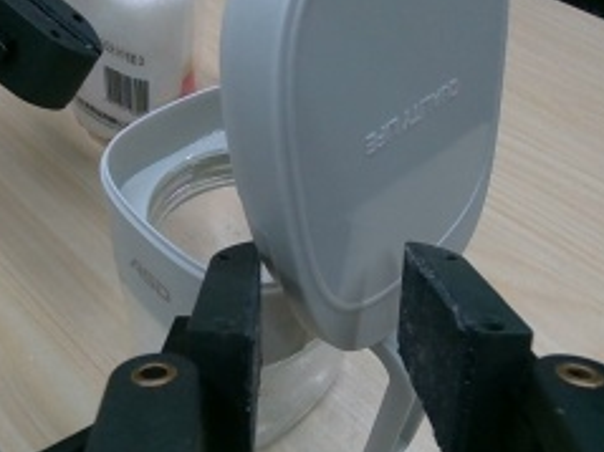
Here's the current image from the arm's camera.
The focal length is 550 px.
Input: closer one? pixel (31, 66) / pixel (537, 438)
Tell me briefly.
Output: Pixel (537, 438), I think.
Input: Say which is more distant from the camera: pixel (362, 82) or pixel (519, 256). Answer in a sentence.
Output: Pixel (519, 256) is more distant.
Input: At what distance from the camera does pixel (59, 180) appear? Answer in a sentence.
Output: The depth is 28.4 cm.
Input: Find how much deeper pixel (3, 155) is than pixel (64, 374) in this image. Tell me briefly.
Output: By about 7.9 cm.
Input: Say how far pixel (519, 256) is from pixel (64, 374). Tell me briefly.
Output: Roughly 22.6 cm.
